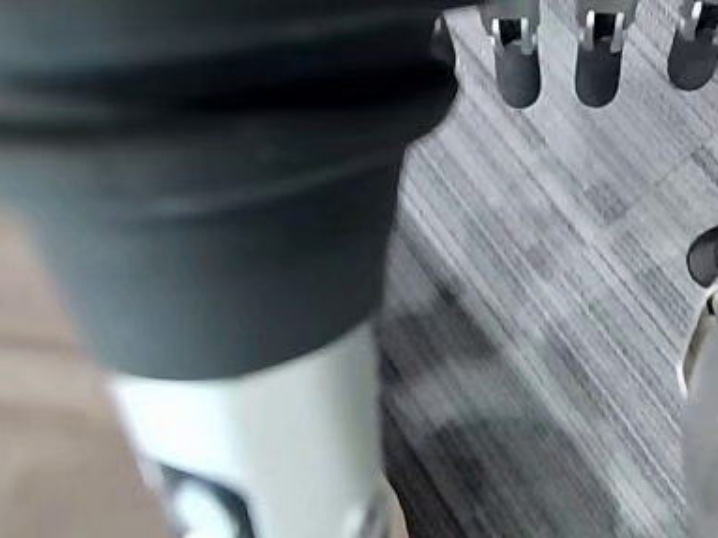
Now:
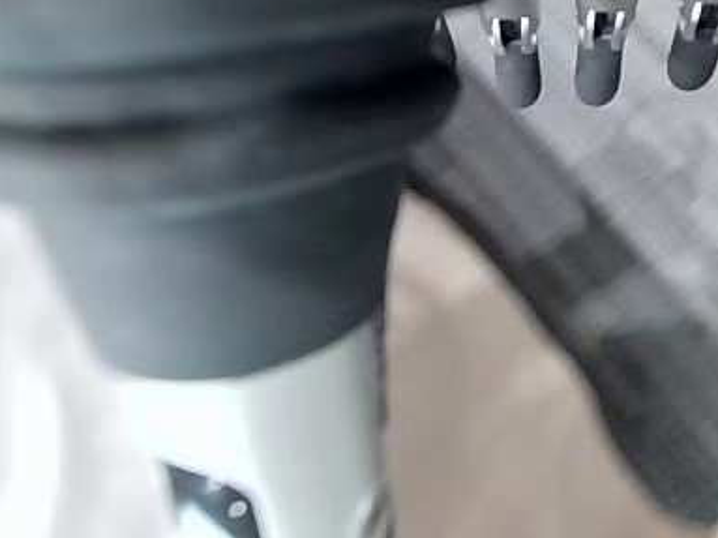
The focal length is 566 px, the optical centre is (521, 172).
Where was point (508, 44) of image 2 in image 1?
on the gripper
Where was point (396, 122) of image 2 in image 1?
on the gripper
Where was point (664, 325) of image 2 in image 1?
[507, 414]
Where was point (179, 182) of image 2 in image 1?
on the gripper
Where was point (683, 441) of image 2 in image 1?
out of view
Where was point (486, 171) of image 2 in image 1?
hidden
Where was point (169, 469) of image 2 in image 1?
on the gripper
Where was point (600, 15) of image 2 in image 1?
on the gripper
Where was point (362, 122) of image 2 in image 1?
on the gripper
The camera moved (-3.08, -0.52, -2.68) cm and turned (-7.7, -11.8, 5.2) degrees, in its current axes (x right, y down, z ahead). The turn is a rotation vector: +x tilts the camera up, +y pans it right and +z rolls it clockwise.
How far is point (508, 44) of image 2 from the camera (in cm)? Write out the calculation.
Same point in image 1: it moves with the camera, so can't triangulate
Estimated depth ~ 15.9 cm
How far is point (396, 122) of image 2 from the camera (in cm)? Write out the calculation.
Same point in image 1: it moves with the camera, so can't triangulate
Estimated depth ~ 6.3 cm
